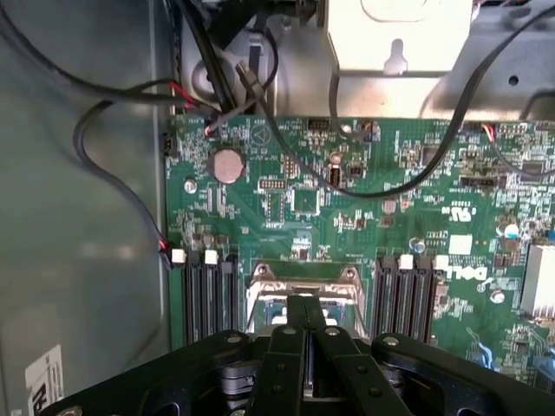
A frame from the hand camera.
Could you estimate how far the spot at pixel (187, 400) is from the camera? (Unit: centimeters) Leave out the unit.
8.7
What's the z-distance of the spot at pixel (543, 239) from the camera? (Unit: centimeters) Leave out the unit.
20.7
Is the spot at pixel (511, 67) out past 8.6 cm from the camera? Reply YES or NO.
YES.
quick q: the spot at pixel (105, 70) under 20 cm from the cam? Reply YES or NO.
YES.
